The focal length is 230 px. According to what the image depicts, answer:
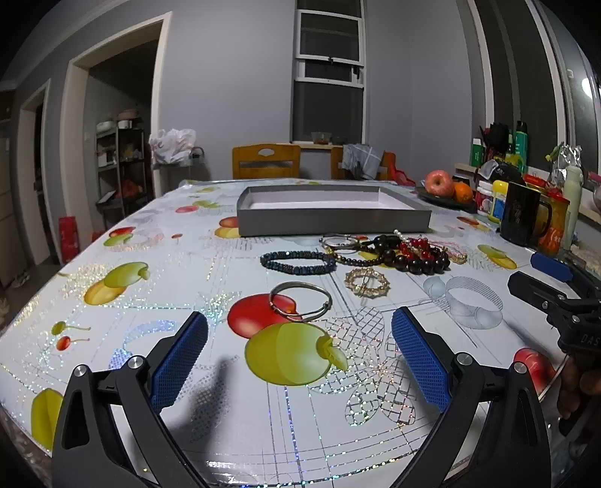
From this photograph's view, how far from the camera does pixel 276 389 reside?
104mm

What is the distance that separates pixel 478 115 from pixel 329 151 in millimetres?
993

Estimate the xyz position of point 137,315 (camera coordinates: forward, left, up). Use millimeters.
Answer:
(144, 129, -53)

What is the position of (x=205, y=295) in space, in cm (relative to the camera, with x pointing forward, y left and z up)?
(17.8, 8.0, -3.9)

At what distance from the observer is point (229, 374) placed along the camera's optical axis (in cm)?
11.1

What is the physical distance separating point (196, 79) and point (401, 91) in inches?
56.72

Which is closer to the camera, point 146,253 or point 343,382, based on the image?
point 343,382

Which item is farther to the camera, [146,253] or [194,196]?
[194,196]

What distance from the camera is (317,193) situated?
1.562 ft

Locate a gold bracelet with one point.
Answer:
(367, 282)

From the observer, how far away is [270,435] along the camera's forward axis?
0.259ft

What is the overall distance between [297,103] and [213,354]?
163.3cm

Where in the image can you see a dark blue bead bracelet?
(297, 261)

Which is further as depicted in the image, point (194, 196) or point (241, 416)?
point (194, 196)

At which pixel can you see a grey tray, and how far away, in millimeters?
[331, 217], 301 millimeters

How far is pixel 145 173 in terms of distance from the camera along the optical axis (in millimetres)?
2304

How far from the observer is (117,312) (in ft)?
0.466

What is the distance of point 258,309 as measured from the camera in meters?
0.166

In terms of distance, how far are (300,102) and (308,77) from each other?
0.206 metres

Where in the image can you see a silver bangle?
[300, 302]

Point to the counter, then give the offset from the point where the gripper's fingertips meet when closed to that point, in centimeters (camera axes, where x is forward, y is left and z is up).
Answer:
(210,270), offset (8.4, 8.9, 1.2)

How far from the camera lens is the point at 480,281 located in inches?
7.83
